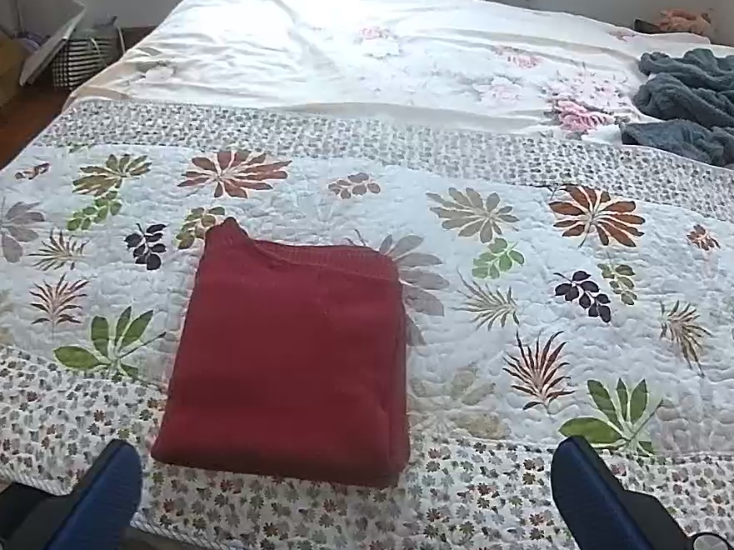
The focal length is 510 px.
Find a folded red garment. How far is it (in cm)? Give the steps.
Pixel: (287, 360)
Opposite edges: (180, 337), (406, 384)
Span in the image = √((406 - 180)² + (384 - 337)²) = 231 px
Physical span ≈ 24.3 cm
Depth = focal length · physical span / span in the image = 510 · 24.3 / 231 = 53.6 cm
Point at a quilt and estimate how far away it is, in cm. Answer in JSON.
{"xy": [636, 311], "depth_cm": 60.9}
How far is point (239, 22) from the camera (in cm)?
123.2
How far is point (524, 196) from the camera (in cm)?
78.9
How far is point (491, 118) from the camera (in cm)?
96.6
